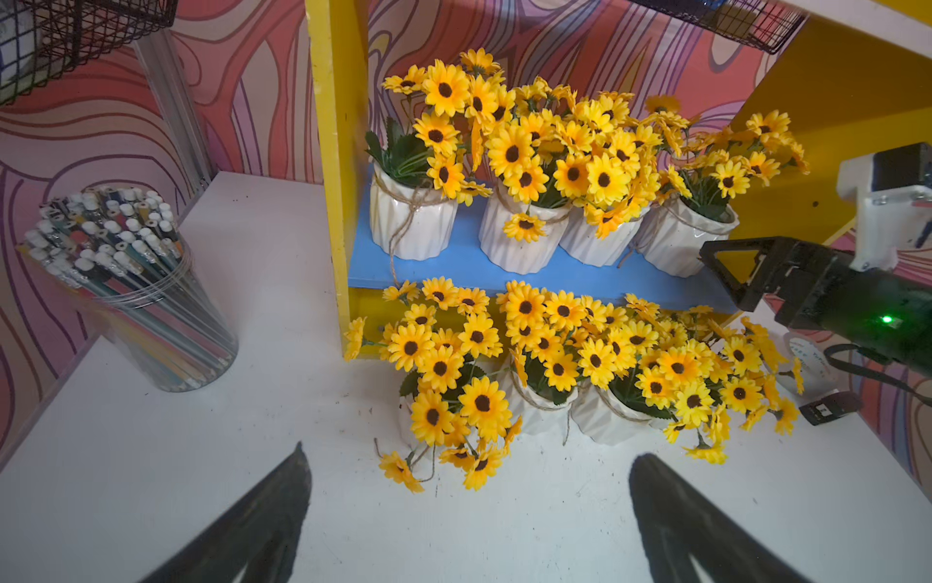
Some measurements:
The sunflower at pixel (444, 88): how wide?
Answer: 3.3 cm
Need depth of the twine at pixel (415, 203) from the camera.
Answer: 29.5 cm
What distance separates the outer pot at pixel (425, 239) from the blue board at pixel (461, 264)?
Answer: 5.2 cm
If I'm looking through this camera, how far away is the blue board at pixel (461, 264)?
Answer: 35.9 cm
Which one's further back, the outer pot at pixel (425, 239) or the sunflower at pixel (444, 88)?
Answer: the outer pot
